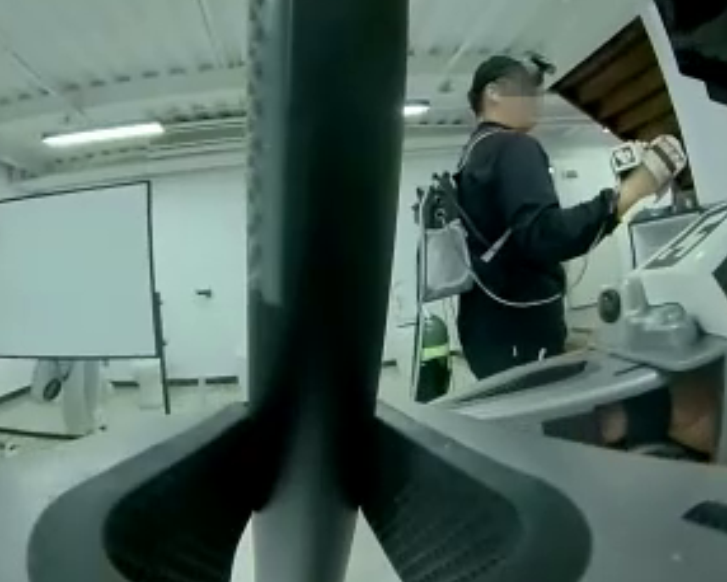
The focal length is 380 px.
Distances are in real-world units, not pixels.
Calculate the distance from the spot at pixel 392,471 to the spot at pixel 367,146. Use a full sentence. The 3D distance between the spot at pixel 392,471 and the spot at pixel 367,146 comes to 7.9 centimeters.
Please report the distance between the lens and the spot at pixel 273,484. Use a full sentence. The distance from the camera to the spot at pixel 273,484 is 10.3 centimeters.
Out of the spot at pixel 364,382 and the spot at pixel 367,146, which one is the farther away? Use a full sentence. As for the spot at pixel 364,382 and the spot at pixel 367,146, the farther away is the spot at pixel 364,382.
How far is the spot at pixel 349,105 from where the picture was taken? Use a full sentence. Looking through the camera, the spot at pixel 349,105 is about 6.8 centimeters away.
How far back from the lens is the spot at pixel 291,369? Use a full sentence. The spot at pixel 291,369 appears at a camera distance of 8.8 centimeters.
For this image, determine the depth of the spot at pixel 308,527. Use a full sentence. Measured from the camera, the spot at pixel 308,527 is 10.7 centimeters away.
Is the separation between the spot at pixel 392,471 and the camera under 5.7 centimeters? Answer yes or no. No
